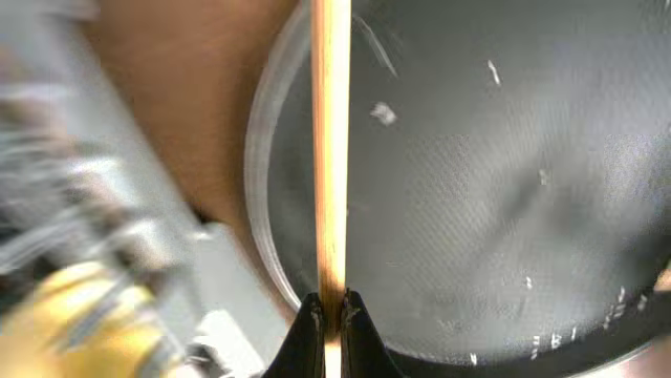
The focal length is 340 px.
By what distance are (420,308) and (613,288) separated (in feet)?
0.518

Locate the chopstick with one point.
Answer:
[330,158]

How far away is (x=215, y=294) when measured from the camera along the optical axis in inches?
8.80

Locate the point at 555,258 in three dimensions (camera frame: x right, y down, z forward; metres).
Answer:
(0.171, 0.054, 0.264)

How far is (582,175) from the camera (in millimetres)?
239

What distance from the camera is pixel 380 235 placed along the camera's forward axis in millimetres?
256

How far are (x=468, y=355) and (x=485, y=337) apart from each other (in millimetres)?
24

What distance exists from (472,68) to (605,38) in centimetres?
8.2

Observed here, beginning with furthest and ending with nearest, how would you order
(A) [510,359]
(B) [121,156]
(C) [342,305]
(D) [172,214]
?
(A) [510,359]
(D) [172,214]
(B) [121,156]
(C) [342,305]

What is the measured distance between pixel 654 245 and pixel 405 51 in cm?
24.5

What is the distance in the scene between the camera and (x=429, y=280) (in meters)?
0.271

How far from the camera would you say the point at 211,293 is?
221 millimetres

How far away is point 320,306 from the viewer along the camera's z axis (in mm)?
84

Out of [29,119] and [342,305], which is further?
[29,119]

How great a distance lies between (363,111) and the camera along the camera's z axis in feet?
0.730

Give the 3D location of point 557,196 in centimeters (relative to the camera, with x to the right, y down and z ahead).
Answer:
(15.9, 0.5, 24.4)

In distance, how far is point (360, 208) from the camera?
24.8 centimetres

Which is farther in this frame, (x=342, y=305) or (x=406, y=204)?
(x=406, y=204)
